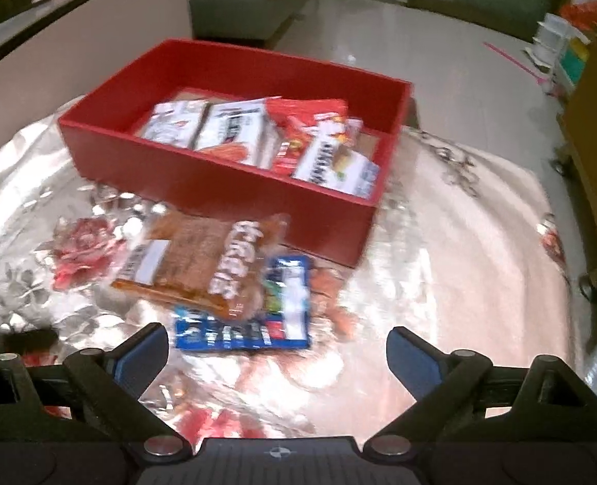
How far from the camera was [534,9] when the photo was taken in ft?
4.330

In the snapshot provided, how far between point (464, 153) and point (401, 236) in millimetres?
164

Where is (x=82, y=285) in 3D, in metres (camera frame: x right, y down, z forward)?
(-0.169, 0.034, 0.267)

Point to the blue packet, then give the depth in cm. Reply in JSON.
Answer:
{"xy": [252, 325], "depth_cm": 24.5}

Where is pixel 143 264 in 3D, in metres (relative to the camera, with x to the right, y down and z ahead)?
(-0.113, 0.016, 0.264)

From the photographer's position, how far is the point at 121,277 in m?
0.267

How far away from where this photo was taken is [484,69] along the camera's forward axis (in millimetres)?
1149

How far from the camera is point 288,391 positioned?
0.765 feet

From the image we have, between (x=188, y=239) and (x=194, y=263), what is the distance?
0.89 inches

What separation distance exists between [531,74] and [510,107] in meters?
0.394

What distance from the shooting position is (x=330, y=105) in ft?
1.154

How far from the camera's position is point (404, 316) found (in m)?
0.269

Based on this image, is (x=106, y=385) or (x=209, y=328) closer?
(x=106, y=385)

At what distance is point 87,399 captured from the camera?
2.70 inches

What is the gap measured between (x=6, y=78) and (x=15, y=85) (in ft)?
0.061

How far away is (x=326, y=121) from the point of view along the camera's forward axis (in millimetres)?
340

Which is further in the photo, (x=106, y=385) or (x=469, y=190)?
(x=469, y=190)

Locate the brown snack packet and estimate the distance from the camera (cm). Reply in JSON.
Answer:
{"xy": [198, 263], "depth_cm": 24.6}
